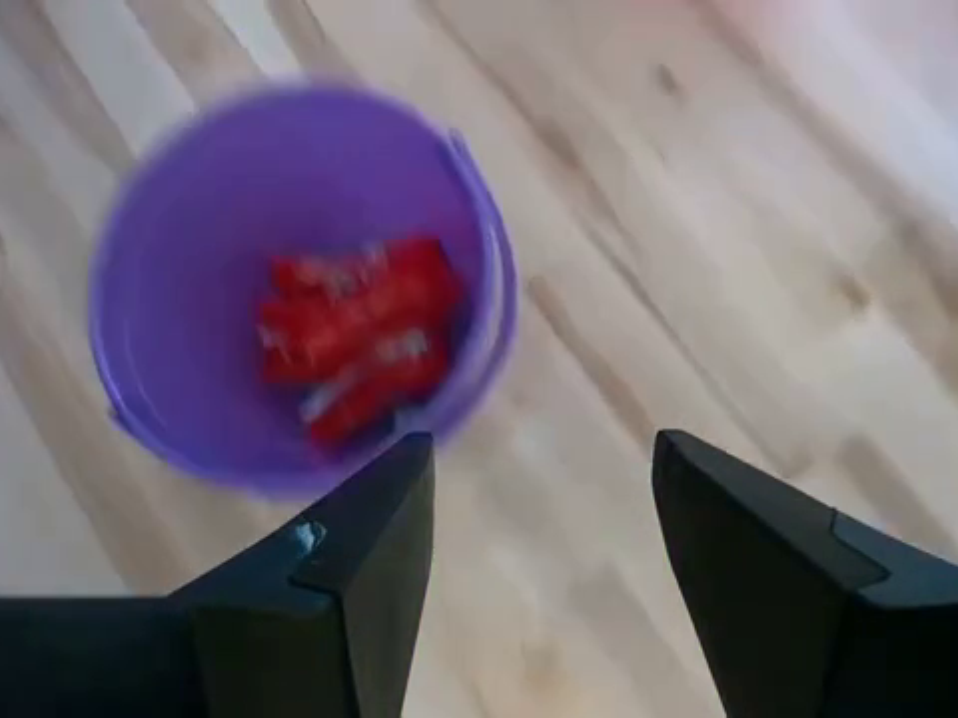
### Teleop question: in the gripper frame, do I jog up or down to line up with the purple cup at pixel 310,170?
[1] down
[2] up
2

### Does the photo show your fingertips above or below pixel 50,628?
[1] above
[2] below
1

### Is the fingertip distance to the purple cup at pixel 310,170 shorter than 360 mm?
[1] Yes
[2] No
1

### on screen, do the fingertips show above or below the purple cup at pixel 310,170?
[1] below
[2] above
1

